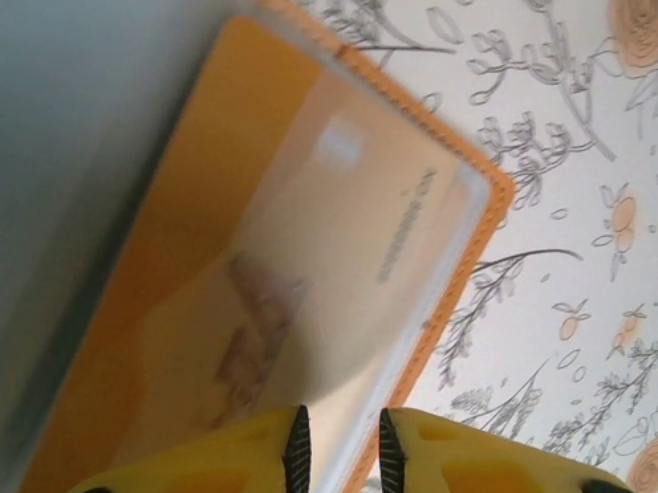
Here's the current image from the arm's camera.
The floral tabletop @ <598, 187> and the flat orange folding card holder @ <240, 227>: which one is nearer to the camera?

the flat orange folding card holder

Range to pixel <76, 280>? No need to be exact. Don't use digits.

eight centimetres

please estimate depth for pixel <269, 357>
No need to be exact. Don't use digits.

ten centimetres

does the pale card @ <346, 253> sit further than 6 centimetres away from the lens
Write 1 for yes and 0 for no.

1

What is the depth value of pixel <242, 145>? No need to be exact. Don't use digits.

eight centimetres

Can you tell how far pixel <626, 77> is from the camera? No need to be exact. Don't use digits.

fifteen centimetres

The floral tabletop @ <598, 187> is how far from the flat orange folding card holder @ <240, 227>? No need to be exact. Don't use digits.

twelve centimetres

